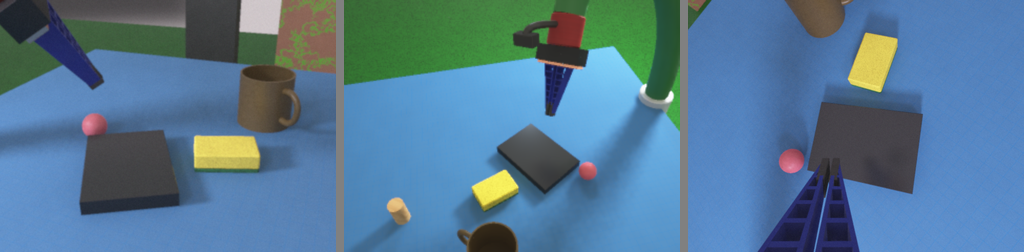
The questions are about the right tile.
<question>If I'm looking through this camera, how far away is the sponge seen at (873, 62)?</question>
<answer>0.281 meters.</answer>
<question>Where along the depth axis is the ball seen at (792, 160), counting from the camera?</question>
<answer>0.273 meters.</answer>
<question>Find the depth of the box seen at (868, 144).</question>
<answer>0.268 meters.</answer>
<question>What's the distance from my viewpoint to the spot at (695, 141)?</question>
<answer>0.370 meters.</answer>
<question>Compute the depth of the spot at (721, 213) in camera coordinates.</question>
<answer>0.327 meters.</answer>
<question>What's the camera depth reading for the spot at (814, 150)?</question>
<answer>0.286 meters.</answer>
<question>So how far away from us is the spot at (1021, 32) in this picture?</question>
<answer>0.266 meters.</answer>
